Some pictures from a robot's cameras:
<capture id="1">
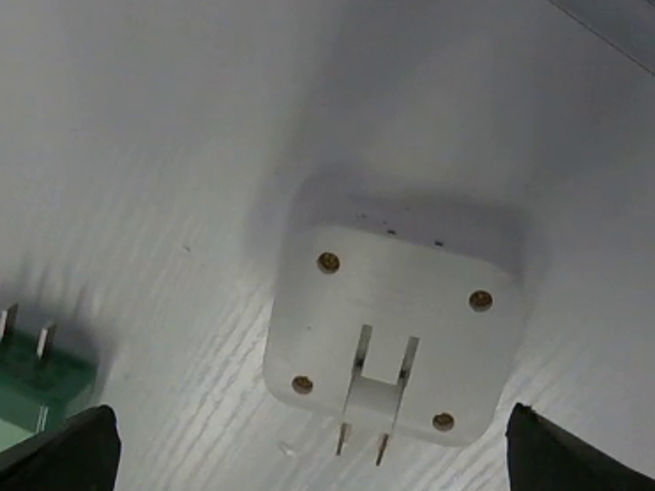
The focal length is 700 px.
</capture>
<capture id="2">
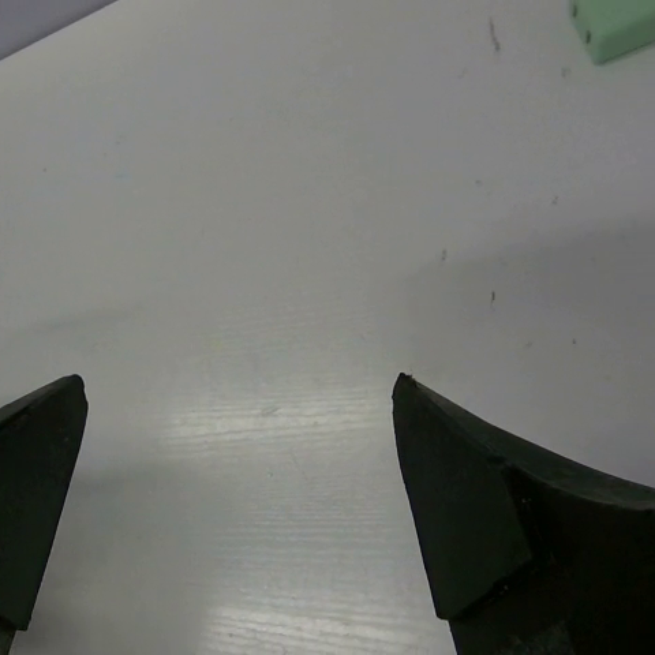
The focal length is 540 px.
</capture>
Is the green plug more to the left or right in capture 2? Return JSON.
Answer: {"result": "right"}
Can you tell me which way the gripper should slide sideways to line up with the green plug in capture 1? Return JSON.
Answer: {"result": "left"}
